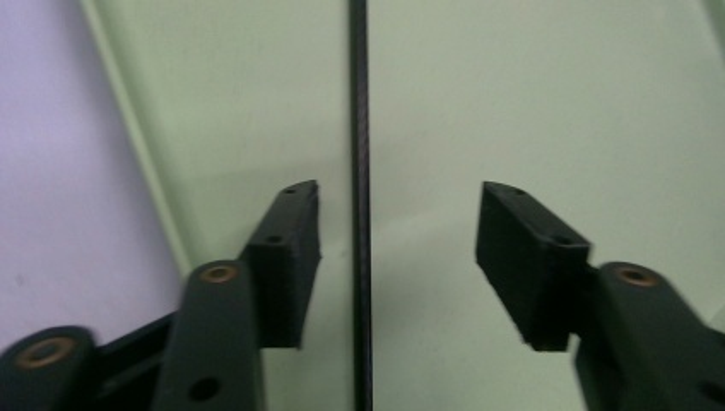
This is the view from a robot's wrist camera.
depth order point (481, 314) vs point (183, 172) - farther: point (481, 314)
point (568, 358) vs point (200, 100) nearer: point (200, 100)
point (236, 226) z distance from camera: 0.101 m
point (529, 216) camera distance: 0.081 m
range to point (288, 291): 0.072 m
